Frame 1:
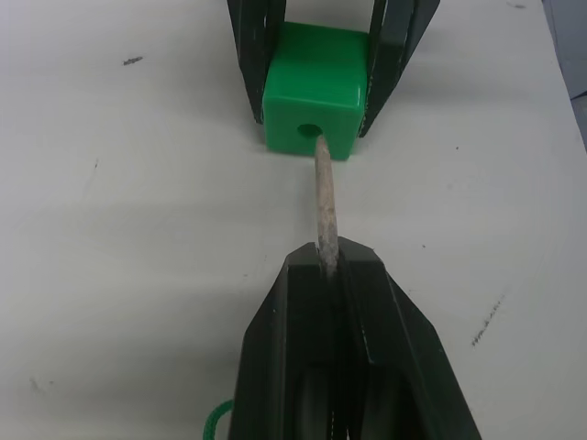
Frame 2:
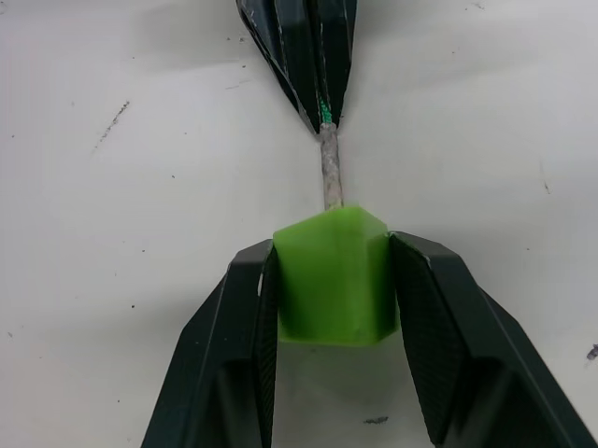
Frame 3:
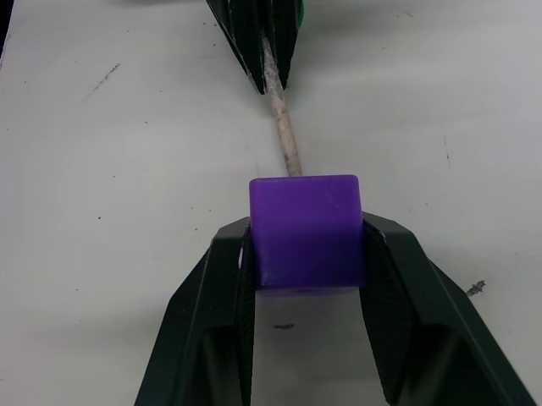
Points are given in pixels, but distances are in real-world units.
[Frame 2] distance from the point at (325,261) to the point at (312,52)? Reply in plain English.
As the crow flies, the point at (325,261) to the point at (312,52) is 2.5 in.
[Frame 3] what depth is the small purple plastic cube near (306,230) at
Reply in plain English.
The small purple plastic cube near (306,230) lies at roughly 3.1 in from the camera.
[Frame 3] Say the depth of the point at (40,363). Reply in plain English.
Seen from the camera, the point at (40,363) lies at a depth of 3.7 in.
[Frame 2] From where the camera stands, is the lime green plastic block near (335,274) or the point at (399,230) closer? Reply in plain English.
When the lime green plastic block near (335,274) and the point at (399,230) are compared by distance to the camera, the closer is the lime green plastic block near (335,274).
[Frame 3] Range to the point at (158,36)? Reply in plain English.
The camera sees the point at (158,36) at a depth of 5.3 in.
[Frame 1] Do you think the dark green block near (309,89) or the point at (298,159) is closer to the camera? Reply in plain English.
Measured from the camera, the closer of the dark green block near (309,89) and the point at (298,159) is the dark green block near (309,89).
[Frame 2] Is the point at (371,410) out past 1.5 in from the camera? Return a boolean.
True
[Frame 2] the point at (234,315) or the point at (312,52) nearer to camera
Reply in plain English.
Between the point at (312,52) and the point at (234,315), the nearer to the camera turns out to be the point at (234,315).
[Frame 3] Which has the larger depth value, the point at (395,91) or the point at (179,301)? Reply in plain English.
Seen from the camera, of the point at (395,91) and the point at (179,301) the further one is the point at (395,91).
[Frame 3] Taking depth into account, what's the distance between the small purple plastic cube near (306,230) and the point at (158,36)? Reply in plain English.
The point at (158,36) lies at a distance from the small purple plastic cube near (306,230) of about 4.2 in.
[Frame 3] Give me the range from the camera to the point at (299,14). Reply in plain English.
The point at (299,14) sits 4.1 in from the camera.
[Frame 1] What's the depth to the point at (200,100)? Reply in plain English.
The depth of the point at (200,100) is 5.0 in.
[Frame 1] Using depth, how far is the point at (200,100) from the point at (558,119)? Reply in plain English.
The actual distance between the point at (200,100) and the point at (558,119) is close to 4.9 in.
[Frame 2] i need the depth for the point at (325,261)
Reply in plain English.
The point at (325,261) lies at roughly 3.2 in from the camera.
